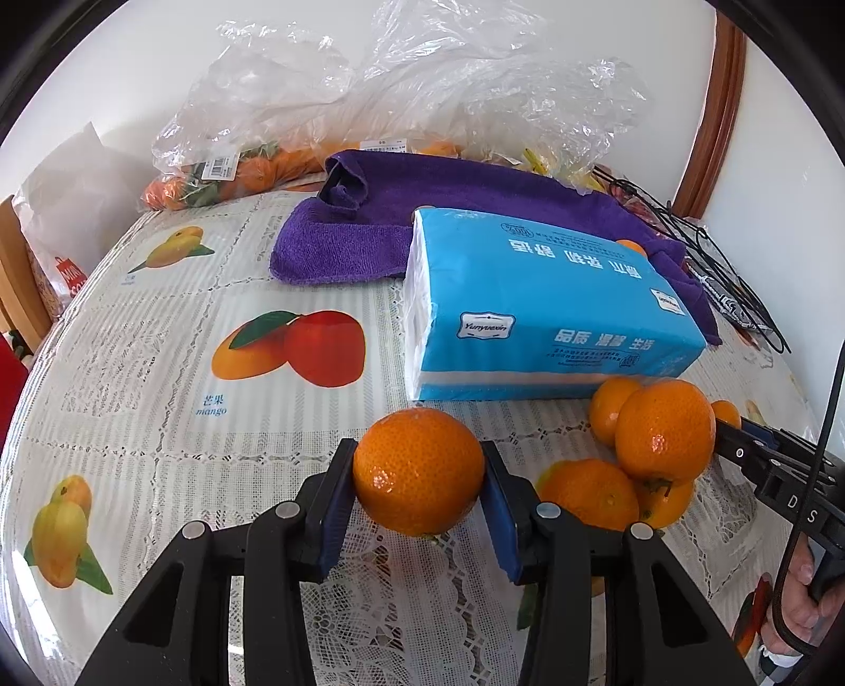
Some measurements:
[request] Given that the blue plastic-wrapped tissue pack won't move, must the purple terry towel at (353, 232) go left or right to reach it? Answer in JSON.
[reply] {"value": "right"}
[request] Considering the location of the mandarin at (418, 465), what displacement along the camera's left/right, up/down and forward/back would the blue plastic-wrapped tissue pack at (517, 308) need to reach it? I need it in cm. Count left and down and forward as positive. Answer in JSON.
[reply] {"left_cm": 3.4, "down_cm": 4.7, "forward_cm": -2.0}
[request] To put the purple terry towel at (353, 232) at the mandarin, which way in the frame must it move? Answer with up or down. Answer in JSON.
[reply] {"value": "down"}
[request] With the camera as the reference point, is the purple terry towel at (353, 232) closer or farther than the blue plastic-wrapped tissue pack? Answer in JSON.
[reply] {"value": "farther"}
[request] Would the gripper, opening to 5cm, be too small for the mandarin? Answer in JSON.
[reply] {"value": false}
